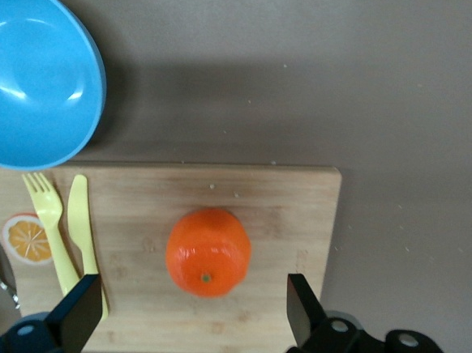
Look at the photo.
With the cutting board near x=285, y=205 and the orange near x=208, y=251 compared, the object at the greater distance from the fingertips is the cutting board.
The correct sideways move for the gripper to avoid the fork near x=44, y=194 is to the right.
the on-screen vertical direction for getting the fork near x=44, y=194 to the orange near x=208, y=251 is down
